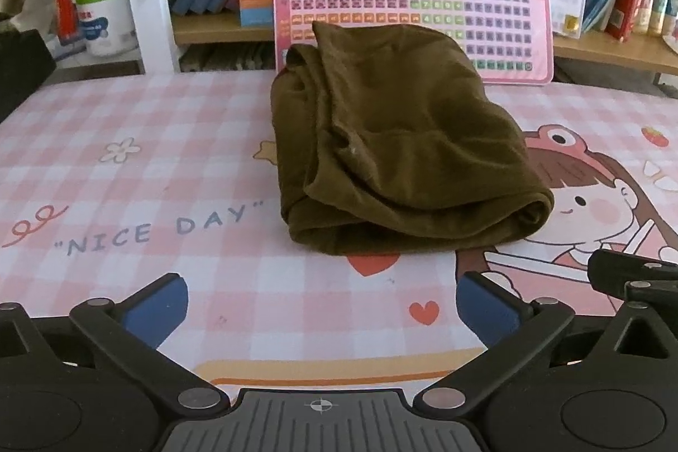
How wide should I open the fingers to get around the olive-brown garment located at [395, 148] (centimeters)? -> Around 16.2 centimeters, I'd say.
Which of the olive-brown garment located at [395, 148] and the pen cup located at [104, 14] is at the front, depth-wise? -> Looks like the olive-brown garment.
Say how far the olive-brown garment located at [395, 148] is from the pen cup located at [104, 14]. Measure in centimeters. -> About 44.0 centimeters.
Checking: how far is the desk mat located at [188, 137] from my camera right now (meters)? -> The camera is 0.349 meters from the desk mat located at [188, 137].
